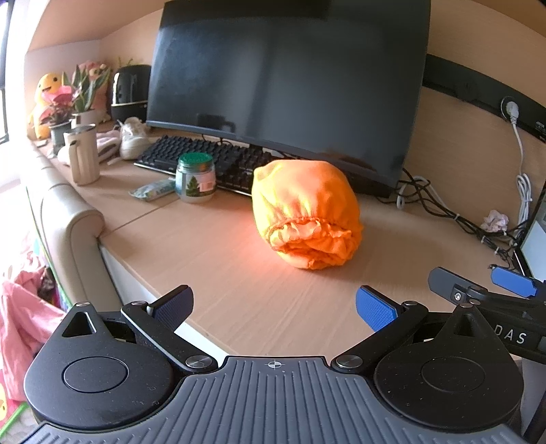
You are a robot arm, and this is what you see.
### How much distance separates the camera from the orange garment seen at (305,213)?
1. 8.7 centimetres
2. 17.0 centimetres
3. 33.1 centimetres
3.

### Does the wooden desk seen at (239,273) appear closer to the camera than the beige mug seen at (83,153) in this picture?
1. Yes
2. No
1.

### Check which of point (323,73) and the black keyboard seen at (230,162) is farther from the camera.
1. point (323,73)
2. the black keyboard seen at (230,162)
2.

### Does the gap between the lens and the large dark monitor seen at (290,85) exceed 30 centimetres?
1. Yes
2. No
1.

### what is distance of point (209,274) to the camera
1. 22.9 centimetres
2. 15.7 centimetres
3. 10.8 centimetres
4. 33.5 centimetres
4.

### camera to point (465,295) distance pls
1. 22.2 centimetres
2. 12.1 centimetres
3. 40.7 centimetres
2.

